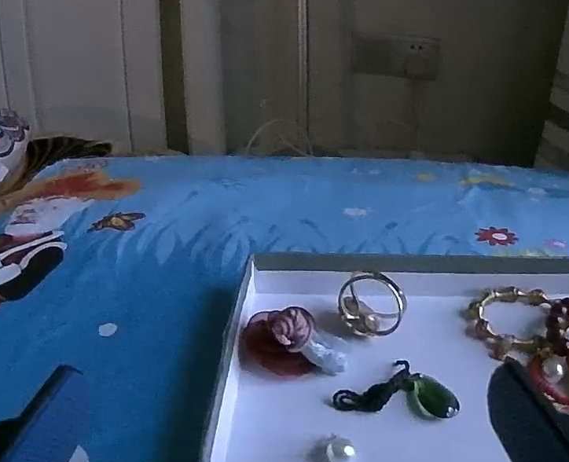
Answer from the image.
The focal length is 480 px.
How long would a straight line from the white floor located at (409,461) to the white headboard located at (16,32) be?
1) 1115 millimeters
2) 3381 millimeters
3) 5887 millimeters
4) 1942 millimeters
Answer:
1
How long would a straight line from point (401,44) to point (497,182) be?
1) 343 millimeters
2) 146 millimeters
3) 224 millimeters
4) 526 millimeters
Answer:
4
How long would a straight line from the pearl located at (332,452) to point (462,104) be?
1) 1756 millimeters
2) 459 millimeters
3) 234 millimeters
4) 897 millimeters
Answer:
4
How long would a straight line from point (461,181) to point (565,287) be?
1) 1972 millimeters
2) 436 millimeters
3) 205 millimeters
4) 927 millimeters
Answer:
3
How long would a straight line from point (370,301) to point (334,66) be?
1) 412 millimeters
2) 734 millimeters
3) 1308 millimeters
4) 231 millimeters
Answer:
2
Assess if point (497,182) is at a larger distance from the camera than the pearl located at (332,452).
1) No
2) Yes
Answer:
2
